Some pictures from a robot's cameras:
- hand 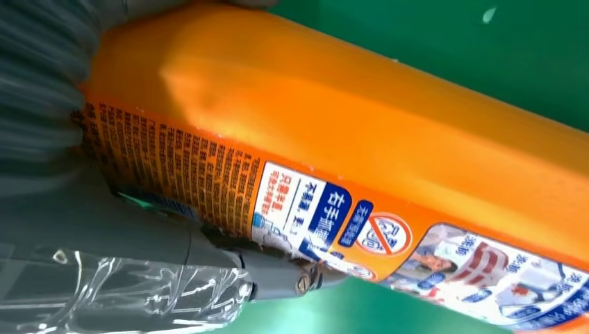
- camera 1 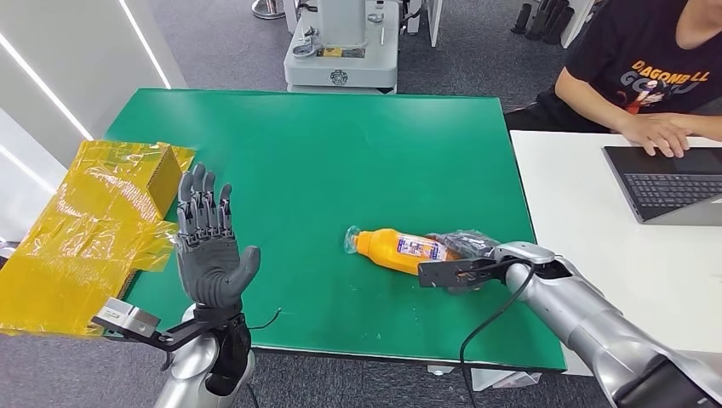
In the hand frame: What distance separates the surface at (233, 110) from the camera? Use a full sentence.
Relative to the camera, the surface at (233, 110) sits at a depth of 0.08 m.

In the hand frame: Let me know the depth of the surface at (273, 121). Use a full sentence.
From where the picture was taken, the surface at (273, 121) is about 0.08 m away.

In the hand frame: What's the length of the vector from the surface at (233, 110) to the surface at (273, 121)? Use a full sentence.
The estimated distance from the surface at (273, 121) to the surface at (233, 110) is 0.01 m.

